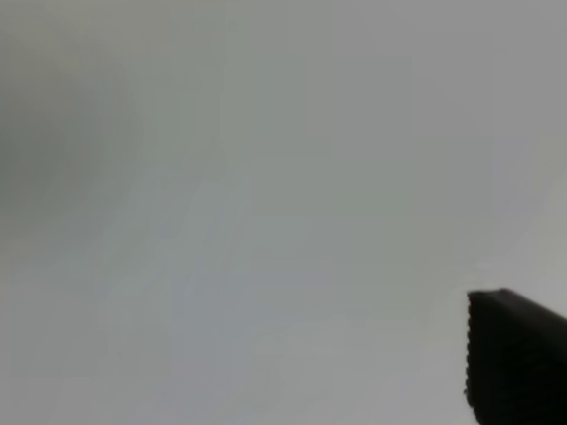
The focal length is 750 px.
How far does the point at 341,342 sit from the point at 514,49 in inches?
6.49

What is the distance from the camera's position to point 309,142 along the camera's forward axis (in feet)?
1.078

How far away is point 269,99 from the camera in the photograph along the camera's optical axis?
0.329m

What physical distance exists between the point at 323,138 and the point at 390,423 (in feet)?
0.396

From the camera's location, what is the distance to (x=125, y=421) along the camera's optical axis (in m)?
0.282

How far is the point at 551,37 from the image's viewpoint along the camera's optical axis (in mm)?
371

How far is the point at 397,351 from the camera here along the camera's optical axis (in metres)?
0.314

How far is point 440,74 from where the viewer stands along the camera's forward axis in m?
0.352

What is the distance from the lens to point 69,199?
29.7 cm

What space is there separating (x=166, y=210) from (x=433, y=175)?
0.119 metres

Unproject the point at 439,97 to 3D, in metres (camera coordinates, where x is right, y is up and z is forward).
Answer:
(0.071, 0.052, 0.349)

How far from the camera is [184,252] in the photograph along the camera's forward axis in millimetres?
303

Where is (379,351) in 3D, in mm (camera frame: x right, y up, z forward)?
(39, -57, 312)

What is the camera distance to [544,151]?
0.355 m

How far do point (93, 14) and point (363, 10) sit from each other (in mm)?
122

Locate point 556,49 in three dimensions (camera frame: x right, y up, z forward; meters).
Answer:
(0.130, 0.078, 0.370)

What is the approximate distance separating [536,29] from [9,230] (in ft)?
0.847

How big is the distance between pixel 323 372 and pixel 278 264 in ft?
0.153
